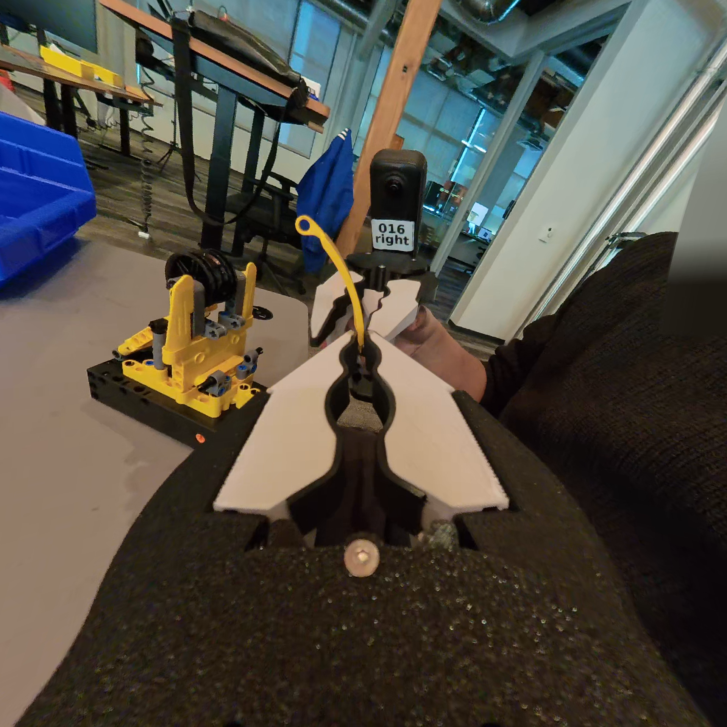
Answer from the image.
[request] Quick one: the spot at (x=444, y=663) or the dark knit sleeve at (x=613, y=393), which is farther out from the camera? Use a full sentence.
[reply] Between the spot at (x=444, y=663) and the dark knit sleeve at (x=613, y=393), the one that lies farther from the camera is the dark knit sleeve at (x=613, y=393).
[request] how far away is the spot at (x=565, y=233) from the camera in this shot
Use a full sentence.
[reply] Judging by eye, the spot at (x=565, y=233) is 257.1 cm from the camera.
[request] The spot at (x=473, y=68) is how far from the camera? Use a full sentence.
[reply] Measured from the camera, the spot at (x=473, y=68) is 434.8 cm away.
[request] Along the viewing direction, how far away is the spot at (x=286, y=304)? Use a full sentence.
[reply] The z-distance from the camera to the spot at (x=286, y=304) is 42.8 cm.
